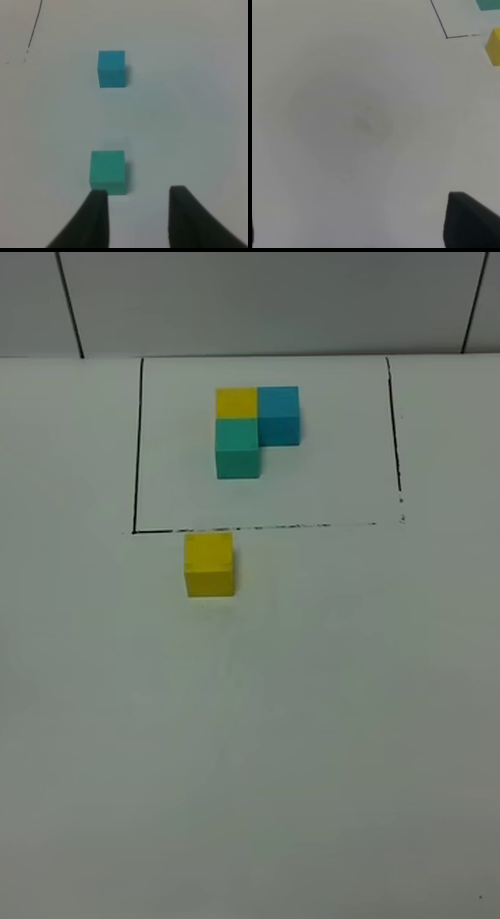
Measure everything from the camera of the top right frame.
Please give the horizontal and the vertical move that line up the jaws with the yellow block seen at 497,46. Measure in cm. right: 24; up: 3
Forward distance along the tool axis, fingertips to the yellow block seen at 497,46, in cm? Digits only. 31
